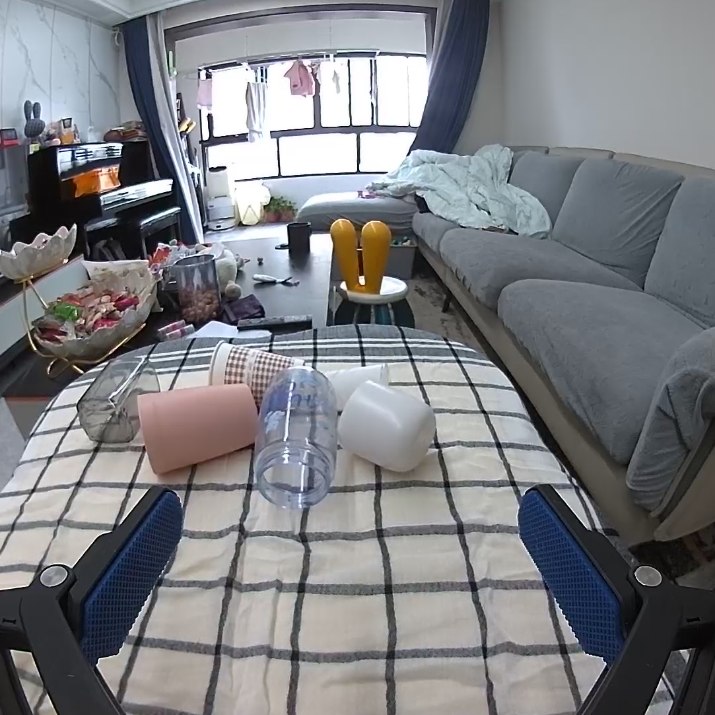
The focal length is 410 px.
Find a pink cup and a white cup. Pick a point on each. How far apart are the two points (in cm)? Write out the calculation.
Pink cup: pixel (187, 426), depth ≈ 32.8 cm
White cup: pixel (385, 426), depth ≈ 32.7 cm
Offset across the image ≈ 16.8 cm
Depth offset = 32.8 - 32.7 = 0.1 cm
Straight-line distance = √(offset across the image² + depth offset²) = √(16.8² + 0.1²) = 16.8 cm
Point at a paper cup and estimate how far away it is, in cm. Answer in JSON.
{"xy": [236, 364], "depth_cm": 40.1}
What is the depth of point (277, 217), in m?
4.502
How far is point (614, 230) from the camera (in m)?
1.294
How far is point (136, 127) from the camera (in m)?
2.677
